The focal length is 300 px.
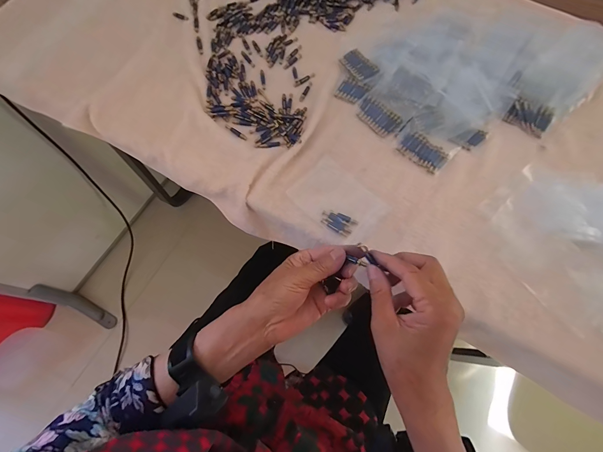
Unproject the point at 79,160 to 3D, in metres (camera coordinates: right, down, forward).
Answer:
(-0.704, -0.208, 0.967)

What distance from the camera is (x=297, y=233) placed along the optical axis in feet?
1.332

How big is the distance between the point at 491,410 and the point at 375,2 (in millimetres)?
1226

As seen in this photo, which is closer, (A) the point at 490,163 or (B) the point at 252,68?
(A) the point at 490,163

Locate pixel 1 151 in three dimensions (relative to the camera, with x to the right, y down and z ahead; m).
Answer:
(-0.758, -0.190, 0.770)

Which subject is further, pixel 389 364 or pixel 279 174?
pixel 279 174

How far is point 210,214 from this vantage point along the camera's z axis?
1.254 meters

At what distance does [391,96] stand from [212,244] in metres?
0.998

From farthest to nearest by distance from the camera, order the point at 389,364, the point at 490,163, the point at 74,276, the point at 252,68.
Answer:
the point at 74,276 → the point at 252,68 → the point at 490,163 → the point at 389,364

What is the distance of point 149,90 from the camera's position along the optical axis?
1.557 feet

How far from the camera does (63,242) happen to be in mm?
1038

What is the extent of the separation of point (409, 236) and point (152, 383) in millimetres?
336

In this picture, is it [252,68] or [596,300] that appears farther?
[252,68]

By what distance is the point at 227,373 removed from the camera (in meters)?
0.312

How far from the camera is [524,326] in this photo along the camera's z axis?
1.156 feet

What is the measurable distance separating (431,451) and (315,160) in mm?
342

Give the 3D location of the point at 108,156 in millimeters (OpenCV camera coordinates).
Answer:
(-654, -238, 1033)

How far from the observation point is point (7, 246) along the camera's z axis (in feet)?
2.947

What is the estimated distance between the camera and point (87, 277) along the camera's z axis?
44.65 inches

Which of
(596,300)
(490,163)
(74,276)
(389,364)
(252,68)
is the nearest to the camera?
(389,364)

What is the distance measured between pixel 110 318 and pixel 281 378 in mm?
915

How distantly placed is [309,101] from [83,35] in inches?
15.24

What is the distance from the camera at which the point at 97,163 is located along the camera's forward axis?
101.5cm
